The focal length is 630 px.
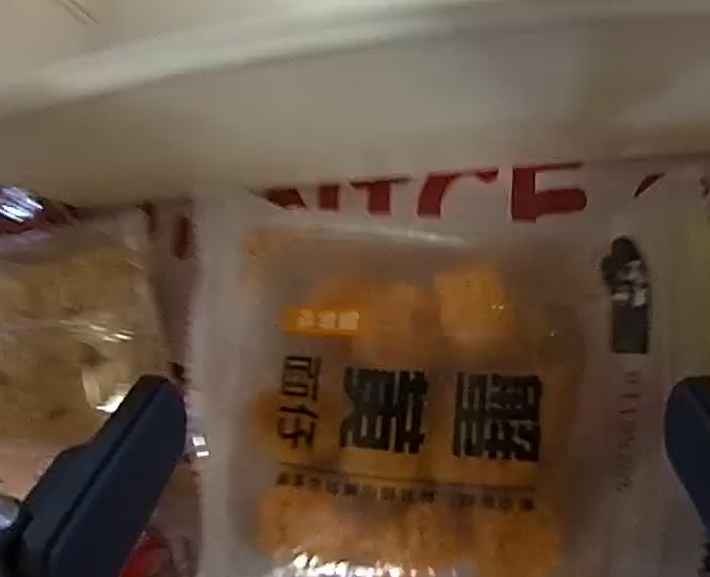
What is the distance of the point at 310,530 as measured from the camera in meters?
0.12

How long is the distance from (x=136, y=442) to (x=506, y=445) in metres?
0.06

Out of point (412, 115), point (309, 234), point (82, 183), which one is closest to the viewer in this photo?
point (412, 115)

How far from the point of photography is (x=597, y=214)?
15.3 centimetres

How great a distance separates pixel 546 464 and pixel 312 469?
0.04 metres

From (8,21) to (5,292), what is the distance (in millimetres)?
86

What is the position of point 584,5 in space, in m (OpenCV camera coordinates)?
(0.031, -0.038, 0.075)

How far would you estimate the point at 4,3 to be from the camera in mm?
165

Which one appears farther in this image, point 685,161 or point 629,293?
point 685,161

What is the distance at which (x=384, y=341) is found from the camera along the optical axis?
0.401ft

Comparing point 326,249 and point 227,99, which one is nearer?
point 227,99

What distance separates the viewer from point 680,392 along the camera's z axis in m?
0.10

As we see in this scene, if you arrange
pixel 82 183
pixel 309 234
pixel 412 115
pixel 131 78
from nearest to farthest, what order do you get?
pixel 131 78 → pixel 412 115 → pixel 309 234 → pixel 82 183

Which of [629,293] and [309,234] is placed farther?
[309,234]

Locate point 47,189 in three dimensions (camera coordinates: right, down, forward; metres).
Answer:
(-0.091, -0.026, 0.168)

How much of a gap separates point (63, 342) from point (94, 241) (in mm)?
31

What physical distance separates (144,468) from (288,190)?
10.2 cm

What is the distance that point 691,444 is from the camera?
92 mm

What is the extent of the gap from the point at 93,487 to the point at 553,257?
0.09m

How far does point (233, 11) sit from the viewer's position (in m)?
0.19

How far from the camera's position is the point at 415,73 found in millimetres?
98

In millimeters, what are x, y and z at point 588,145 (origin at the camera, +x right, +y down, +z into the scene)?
(55, -33, 139)

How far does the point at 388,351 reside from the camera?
0.12 m
